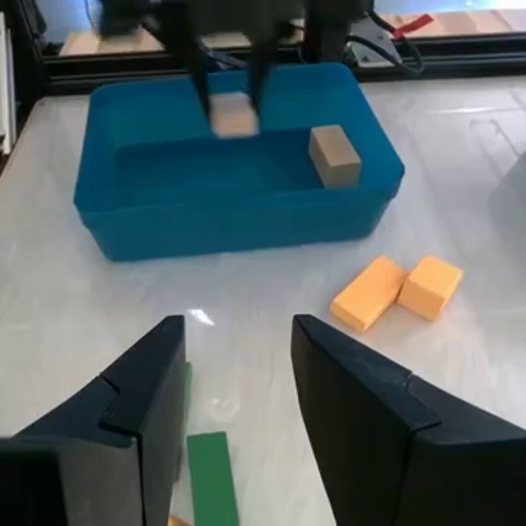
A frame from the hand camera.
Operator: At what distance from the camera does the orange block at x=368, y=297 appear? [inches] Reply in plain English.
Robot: I'd estimate 13.6 in.
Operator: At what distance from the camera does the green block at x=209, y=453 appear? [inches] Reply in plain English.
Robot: I'd estimate 11.1 in.
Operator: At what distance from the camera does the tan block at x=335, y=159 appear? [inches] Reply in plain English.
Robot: I'd estimate 16.7 in.
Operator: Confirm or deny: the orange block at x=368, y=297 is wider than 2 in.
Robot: No
